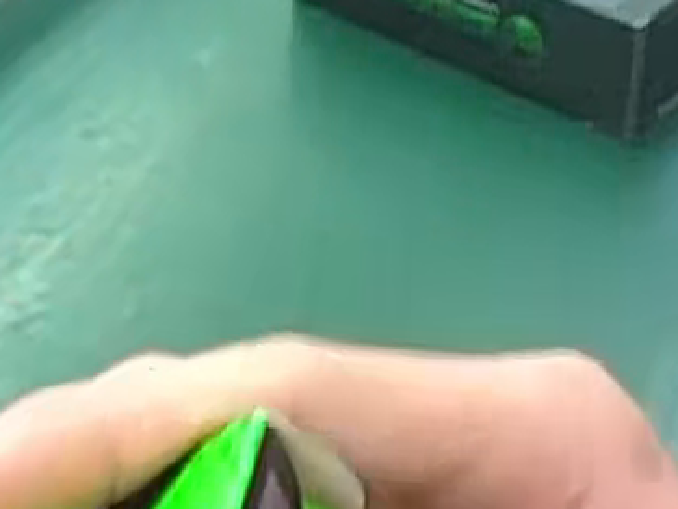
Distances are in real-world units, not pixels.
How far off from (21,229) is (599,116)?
0.226m

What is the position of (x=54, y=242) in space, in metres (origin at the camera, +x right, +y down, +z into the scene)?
(-0.099, -0.005, 0.528)

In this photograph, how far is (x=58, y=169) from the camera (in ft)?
1.813

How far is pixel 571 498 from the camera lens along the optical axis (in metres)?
0.178

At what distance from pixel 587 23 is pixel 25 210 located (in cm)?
21.5

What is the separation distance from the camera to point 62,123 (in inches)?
22.09

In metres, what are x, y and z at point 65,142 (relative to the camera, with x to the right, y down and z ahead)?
(-0.101, -0.043, 0.559)

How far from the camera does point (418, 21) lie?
589mm

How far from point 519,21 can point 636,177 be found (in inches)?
4.14

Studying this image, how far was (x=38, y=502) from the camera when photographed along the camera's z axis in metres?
0.158

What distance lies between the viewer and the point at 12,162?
54.4 centimetres

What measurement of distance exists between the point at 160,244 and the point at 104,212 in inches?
2.44

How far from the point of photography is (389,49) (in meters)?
0.605

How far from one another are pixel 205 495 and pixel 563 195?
487 millimetres

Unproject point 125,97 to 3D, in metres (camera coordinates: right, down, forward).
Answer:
(-0.082, -0.061, 0.572)

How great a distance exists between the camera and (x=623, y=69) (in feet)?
1.803

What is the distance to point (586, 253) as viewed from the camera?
66.4cm

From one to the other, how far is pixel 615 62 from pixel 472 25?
62 mm
